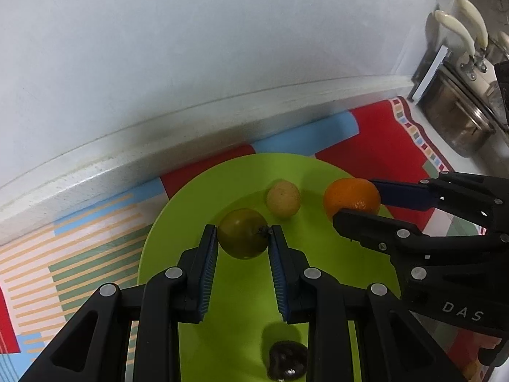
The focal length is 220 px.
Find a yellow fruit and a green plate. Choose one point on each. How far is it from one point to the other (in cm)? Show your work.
Yellow fruit: pixel (282, 199), depth ≈ 16.6 cm
Green plate: pixel (333, 252), depth ≈ 16.5 cm
Difference in the image plane ≈ 6.3 cm
Depth difference = 16.6 − 16.5 = 0.1 cm
Distance = √(difference in the image plane² + depth difference²) = √(6.3² + 0.1²) = 6.3 cm
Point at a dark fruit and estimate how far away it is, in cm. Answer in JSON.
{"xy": [287, 362], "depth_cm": 9.4}
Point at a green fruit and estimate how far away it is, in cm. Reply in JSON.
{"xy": [242, 233], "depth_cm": 10.8}
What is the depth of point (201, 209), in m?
0.16
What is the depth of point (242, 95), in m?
0.18
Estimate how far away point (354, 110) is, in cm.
26.8
